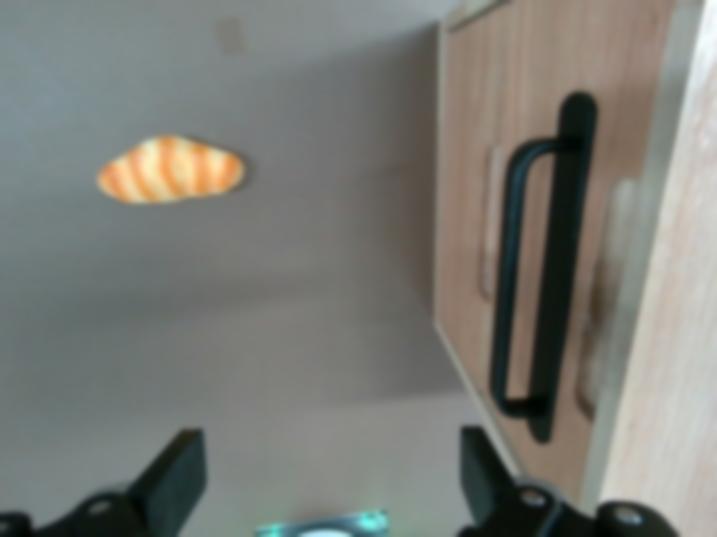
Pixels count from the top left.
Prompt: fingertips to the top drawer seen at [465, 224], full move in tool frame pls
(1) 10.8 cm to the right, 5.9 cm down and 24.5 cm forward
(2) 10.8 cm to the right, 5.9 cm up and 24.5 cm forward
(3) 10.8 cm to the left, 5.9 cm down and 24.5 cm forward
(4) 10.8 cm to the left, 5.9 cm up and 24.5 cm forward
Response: 2

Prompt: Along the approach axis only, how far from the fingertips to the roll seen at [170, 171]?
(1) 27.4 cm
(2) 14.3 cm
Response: 1

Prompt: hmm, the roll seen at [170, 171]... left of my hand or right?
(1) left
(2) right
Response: 1

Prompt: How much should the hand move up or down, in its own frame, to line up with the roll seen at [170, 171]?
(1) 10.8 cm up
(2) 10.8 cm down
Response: 1

